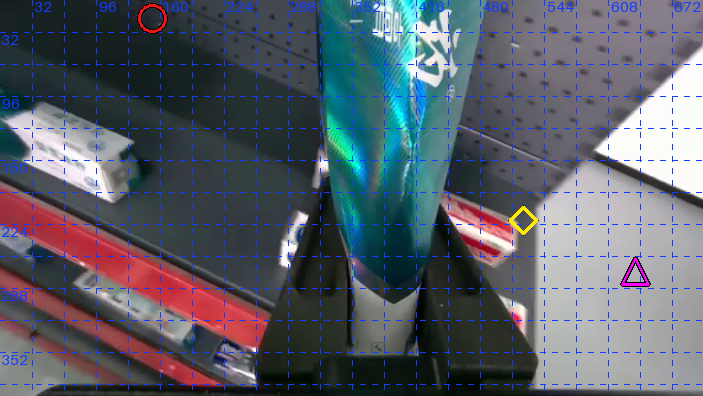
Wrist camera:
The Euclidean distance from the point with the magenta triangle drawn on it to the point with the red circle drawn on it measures 190 centimetres.
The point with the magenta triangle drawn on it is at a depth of 153 centimetres.
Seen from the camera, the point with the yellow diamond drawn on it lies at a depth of 43 centimetres.
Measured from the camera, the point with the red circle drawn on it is 51 centimetres away.
